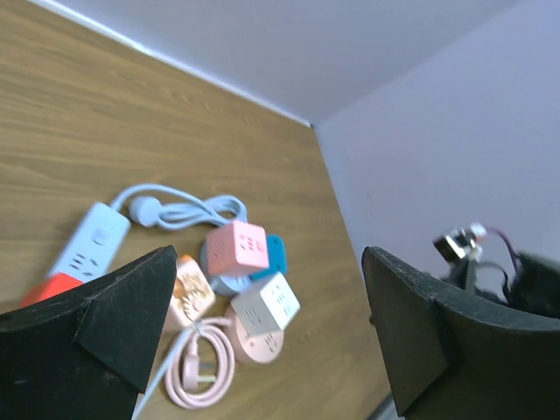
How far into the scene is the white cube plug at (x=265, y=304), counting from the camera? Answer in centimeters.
Approximately 44.0 centimetres.

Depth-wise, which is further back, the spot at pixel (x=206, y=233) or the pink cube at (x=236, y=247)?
The spot at pixel (x=206, y=233).

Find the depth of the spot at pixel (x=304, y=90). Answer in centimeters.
Approximately 83.0 centimetres.

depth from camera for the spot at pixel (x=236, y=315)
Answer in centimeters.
Approximately 47.3 centimetres.

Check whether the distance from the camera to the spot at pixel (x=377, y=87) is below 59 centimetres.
Nope.

